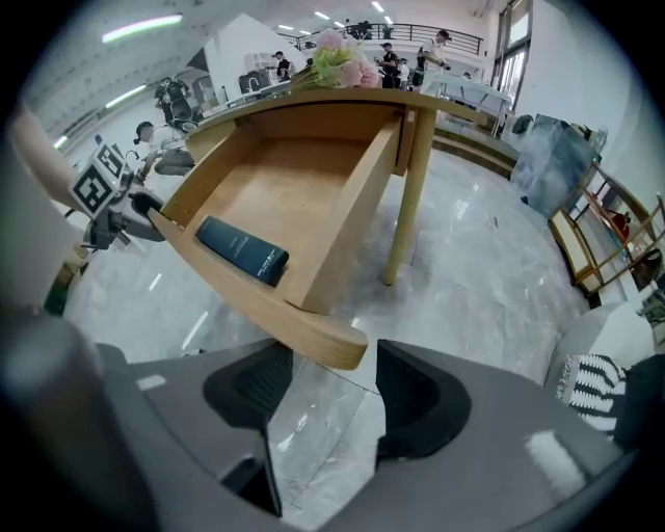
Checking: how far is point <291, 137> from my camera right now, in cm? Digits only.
28.0

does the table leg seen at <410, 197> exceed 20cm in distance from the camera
Yes.

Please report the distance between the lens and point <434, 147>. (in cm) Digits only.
130.3

